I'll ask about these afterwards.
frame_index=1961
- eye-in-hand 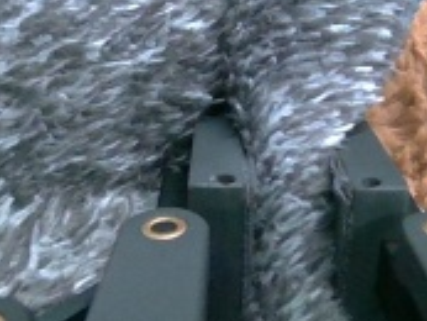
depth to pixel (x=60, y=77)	11 centimeters
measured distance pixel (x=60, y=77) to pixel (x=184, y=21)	3 centimeters
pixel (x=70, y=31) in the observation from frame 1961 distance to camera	11 centimeters
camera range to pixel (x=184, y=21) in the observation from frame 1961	11 centimeters
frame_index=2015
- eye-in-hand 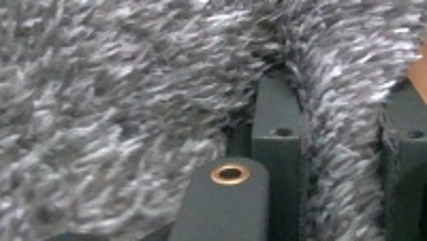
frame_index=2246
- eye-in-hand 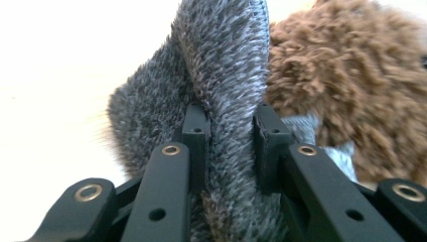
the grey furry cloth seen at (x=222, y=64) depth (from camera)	9 centimeters
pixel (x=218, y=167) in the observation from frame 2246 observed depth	9 centimeters
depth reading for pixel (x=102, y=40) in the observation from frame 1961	11 centimeters
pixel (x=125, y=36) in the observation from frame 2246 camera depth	20 centimeters
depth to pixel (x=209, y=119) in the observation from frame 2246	9 centimeters
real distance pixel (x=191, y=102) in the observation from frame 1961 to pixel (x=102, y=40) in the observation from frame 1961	2 centimeters
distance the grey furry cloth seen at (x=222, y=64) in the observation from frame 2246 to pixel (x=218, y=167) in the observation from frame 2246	4 centimeters
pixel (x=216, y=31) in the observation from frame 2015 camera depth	12 centimeters
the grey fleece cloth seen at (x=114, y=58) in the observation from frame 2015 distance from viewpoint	11 centimeters
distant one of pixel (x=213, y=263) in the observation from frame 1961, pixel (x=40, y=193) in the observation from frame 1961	Pixel (x=40, y=193) in the observation from frame 1961
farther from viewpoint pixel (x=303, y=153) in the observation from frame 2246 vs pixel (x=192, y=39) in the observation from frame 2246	Pixel (x=192, y=39) in the observation from frame 2246
